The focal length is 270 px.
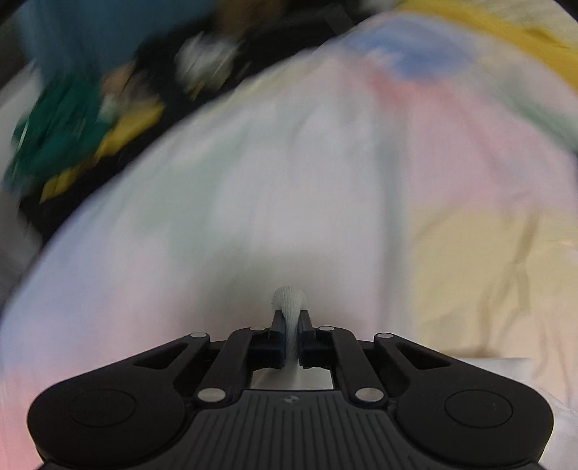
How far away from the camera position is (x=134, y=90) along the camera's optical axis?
27.62 inches

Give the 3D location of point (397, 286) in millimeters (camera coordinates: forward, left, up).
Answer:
(171, -71, -24)

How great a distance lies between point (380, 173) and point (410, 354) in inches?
6.62

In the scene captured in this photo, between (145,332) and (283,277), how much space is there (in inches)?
3.94

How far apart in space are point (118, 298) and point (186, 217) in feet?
0.26

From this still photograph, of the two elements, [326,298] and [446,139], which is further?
[446,139]

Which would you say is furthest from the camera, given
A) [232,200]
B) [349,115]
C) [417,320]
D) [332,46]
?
[332,46]

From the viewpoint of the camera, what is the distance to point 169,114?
2.221 feet

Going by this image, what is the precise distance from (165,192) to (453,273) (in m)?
0.23

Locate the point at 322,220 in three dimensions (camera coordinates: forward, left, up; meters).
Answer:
(0.194, -0.022, 0.022)

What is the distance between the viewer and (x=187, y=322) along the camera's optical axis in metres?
0.16

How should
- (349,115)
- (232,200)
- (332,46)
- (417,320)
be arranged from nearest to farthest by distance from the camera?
(417,320)
(232,200)
(349,115)
(332,46)

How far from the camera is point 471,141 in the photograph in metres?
0.24

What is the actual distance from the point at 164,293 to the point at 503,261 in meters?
0.26

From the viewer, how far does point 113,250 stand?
179mm

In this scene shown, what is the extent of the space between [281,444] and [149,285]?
0.518ft

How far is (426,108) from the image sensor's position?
260 millimetres

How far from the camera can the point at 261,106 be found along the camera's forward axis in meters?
0.25

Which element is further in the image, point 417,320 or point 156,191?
point 156,191

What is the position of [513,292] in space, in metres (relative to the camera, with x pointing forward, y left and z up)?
(0.163, -0.180, -0.034)

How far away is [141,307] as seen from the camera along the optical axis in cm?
16.2

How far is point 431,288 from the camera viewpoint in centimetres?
16.9

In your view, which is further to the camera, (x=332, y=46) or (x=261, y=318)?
(x=332, y=46)
